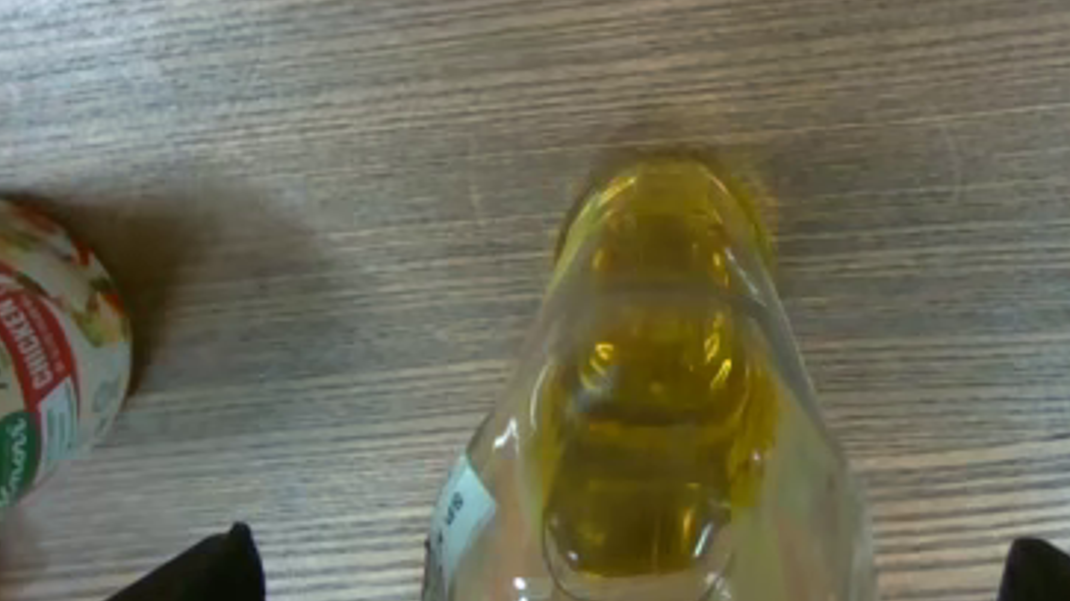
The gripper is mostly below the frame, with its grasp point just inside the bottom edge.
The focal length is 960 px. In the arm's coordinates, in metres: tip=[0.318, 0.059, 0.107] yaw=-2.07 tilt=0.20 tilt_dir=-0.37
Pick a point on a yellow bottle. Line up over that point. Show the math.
Yellow bottle: pixel (652, 599)
Where the gripper would land: (624, 585)
Gap right in the image ≈ 0.003 m
Gap up in the image ≈ 0.011 m
Image right, in the arm's axes = (cos(yaw), sin(yaw)) = (cos(-2.07), sin(-2.07)) = (-0.479, -0.878)
Image up, in the arm's axes = (-sin(yaw), cos(yaw)) = (0.878, -0.479)
Move = gap right · image right + gap up · image up = 0.003 · (-0.479, -0.878) + 0.011 · (0.878, -0.479) = (0.008, -0.008) m
Target = tip + move = (0.318, 0.059) + (0.008, -0.008) = (0.326, 0.051) m
Distance to move = √(0.008² + (-0.008)²) = 0.011 m
Lined up to begin with (within 0.02 m)? 0.011 < 0.02, so yes
